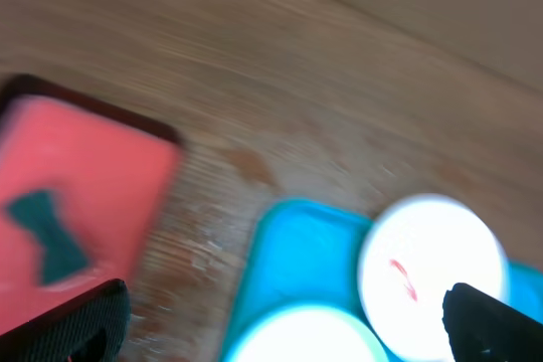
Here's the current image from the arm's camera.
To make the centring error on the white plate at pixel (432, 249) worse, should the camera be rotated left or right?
Left
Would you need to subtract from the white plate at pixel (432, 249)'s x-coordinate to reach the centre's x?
Yes
